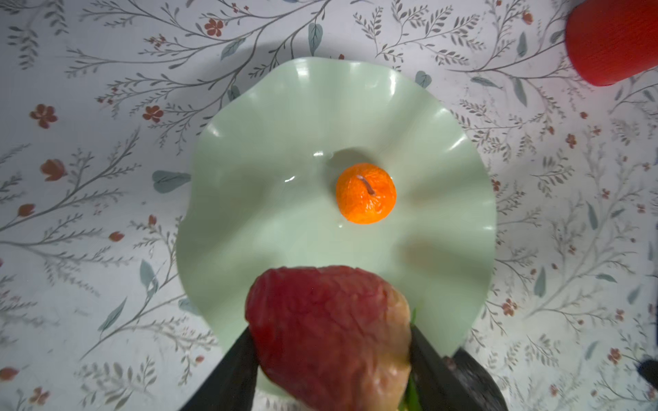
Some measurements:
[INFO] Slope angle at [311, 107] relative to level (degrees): 49°
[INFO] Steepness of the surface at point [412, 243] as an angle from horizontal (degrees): 46°
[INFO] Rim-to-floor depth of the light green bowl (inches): 2.3 in
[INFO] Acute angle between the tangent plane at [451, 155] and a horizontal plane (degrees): 44°
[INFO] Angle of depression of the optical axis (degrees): 78°
